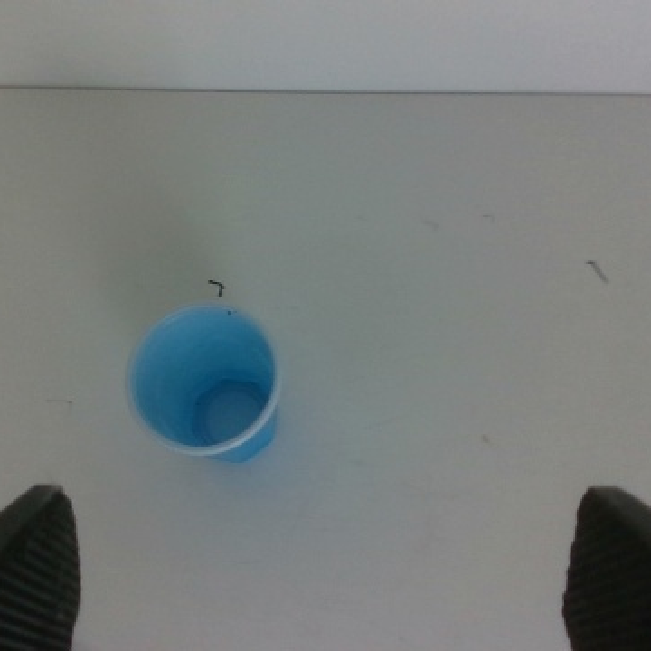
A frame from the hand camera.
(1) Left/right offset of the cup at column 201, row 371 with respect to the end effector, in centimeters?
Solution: 4.7 cm left.
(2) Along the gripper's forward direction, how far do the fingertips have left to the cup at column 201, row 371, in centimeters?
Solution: 28.7 cm.
